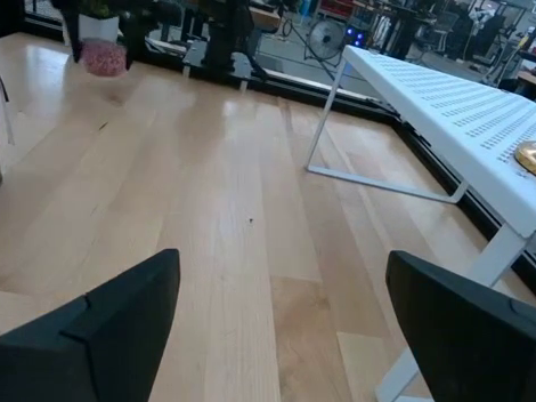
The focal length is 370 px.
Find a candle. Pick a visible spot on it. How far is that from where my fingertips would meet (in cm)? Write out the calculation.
Where the fingertips would meet: pixel (288, 266), depth ~ 10.9 cm
Candle: pixel (103, 56), depth ~ 49.9 cm
Forward = object depth - fingertip depth = 49.9 - 10.9 = 39.0 cm
Right of the fingertips ~ -21.4 cm
Down from the fingertips ~ -21.9 cm
Distance = sqrt(forward**2 + right**2 + down**2) = sqrt(39.0**2 + (-21.4)**2 + (-21.9)**2) = 49.6 cm
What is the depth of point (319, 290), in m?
0.299
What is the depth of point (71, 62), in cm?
57.1
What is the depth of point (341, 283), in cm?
31.2
